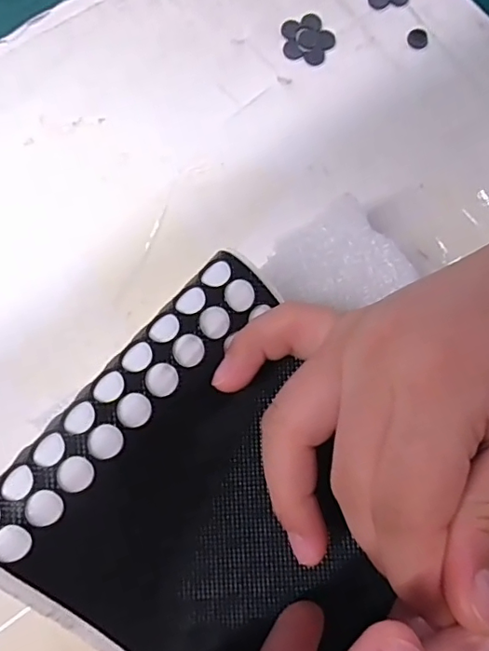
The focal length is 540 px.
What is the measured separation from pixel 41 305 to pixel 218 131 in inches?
4.52

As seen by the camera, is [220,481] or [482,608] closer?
[482,608]

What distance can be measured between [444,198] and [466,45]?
0.09 meters

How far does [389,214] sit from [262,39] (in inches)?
4.34

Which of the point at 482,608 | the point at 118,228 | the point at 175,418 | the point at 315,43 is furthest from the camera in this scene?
the point at 315,43

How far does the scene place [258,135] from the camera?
10.17 inches

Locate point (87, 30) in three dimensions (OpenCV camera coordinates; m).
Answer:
(-0.077, -0.144, 0.267)

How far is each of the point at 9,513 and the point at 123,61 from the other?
0.21 metres

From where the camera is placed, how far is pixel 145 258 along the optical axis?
242 mm

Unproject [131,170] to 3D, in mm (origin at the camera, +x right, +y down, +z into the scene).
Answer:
(-52, -71, 252)

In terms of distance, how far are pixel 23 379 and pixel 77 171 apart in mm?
97

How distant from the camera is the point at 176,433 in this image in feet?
0.57

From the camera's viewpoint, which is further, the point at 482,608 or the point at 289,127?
the point at 289,127

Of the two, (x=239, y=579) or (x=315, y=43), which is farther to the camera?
(x=315, y=43)

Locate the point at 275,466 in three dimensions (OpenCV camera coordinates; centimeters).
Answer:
(0.9, 4.1, 15.8)

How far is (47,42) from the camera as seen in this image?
0.27m

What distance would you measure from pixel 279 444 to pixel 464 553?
54 mm

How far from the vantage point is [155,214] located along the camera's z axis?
0.811 ft

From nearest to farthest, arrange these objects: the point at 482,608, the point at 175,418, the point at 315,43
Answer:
the point at 482,608, the point at 175,418, the point at 315,43

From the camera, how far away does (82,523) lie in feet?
0.53

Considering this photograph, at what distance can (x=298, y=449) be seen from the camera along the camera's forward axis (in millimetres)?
156

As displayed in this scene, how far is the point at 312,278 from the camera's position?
0.20 meters

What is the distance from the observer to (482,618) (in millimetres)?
124
